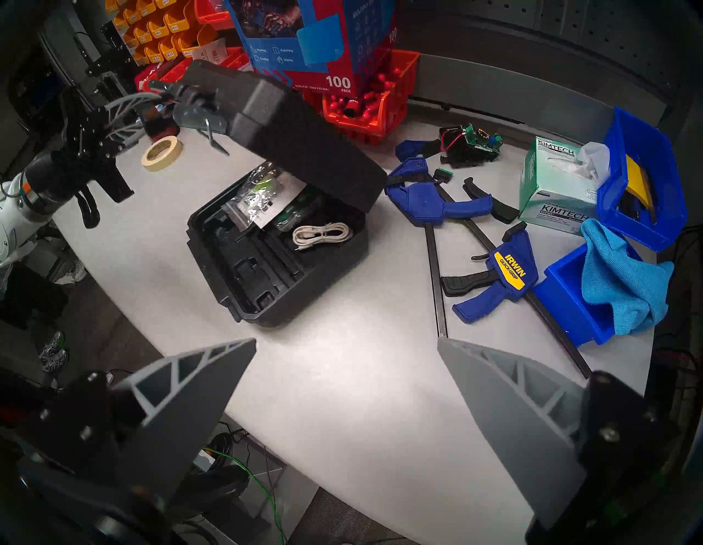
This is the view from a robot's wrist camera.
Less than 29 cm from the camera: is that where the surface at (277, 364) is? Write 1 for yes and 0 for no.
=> 0
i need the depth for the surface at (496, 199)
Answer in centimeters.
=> ~40.9 cm
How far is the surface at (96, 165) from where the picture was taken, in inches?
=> ~9.3 in
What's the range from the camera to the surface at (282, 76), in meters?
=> ~0.380 m
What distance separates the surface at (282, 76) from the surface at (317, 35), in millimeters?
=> ~105 mm
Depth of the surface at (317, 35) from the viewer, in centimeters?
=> ~29.7 cm
